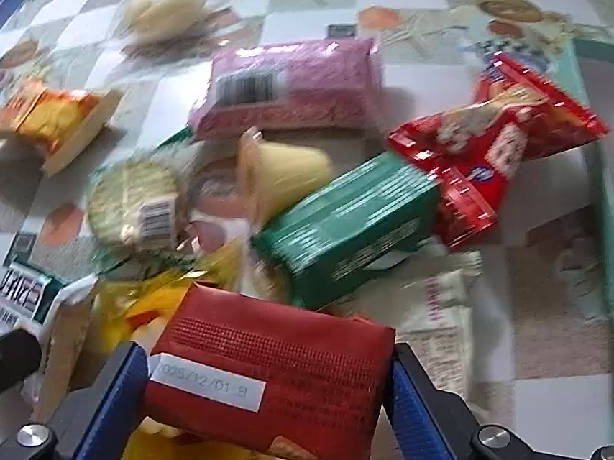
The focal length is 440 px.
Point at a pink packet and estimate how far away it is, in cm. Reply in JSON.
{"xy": [287, 83], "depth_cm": 21.2}
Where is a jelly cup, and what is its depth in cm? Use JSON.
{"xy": [279, 171], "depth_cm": 18.4}
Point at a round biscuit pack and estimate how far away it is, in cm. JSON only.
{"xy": [135, 198], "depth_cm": 21.0}
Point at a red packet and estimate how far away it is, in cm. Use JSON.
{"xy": [271, 358], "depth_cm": 11.0}
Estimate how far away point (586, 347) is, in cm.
14.8
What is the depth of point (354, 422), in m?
0.102
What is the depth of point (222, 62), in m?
0.229
